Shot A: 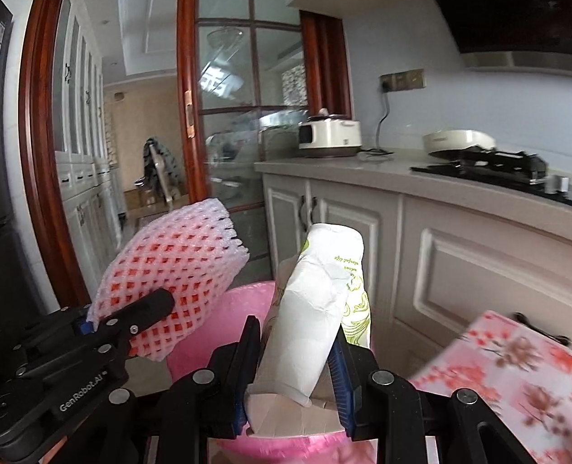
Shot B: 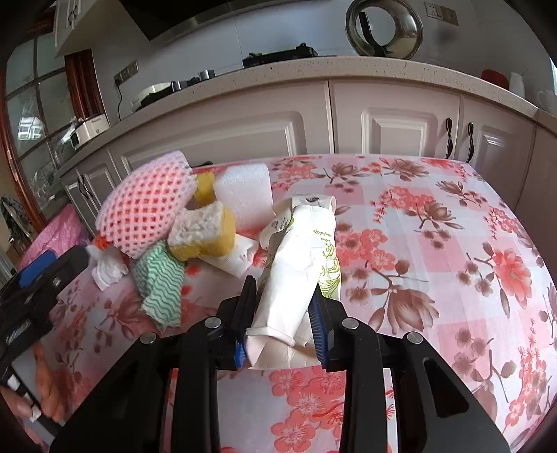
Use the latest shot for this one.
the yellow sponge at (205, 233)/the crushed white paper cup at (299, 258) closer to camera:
the crushed white paper cup
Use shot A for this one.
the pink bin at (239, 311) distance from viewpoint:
40.1 centimeters
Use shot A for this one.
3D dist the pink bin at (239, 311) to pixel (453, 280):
41.6 centimeters
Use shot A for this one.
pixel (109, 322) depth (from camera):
12.3 centimeters
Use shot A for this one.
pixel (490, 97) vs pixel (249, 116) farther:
pixel (249, 116)
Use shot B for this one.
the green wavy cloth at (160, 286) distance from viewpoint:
16.9 centimeters
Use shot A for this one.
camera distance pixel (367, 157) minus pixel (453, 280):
63.7 centimeters
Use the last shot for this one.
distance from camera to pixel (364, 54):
52.1 centimeters
